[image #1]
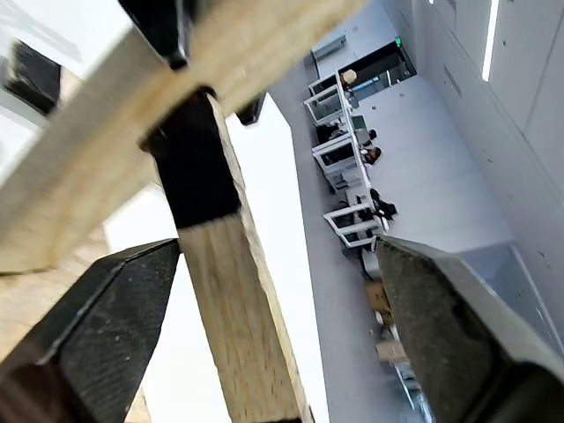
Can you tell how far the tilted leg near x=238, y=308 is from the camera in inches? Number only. 3.6
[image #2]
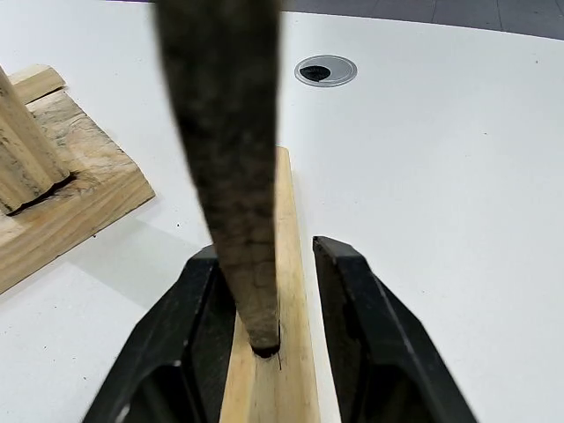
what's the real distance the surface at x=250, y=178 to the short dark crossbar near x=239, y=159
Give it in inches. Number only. 0.2
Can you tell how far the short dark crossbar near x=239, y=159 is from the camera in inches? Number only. 2.2
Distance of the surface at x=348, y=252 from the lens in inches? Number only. 3.0
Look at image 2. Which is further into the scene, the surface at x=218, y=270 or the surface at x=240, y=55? surface at x=218, y=270
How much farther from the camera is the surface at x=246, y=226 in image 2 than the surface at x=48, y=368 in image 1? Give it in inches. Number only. 0.9
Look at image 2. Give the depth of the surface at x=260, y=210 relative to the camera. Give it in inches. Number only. 2.5
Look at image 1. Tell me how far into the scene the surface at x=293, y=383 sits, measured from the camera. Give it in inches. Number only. 3.7
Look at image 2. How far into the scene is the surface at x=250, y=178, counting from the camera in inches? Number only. 2.3
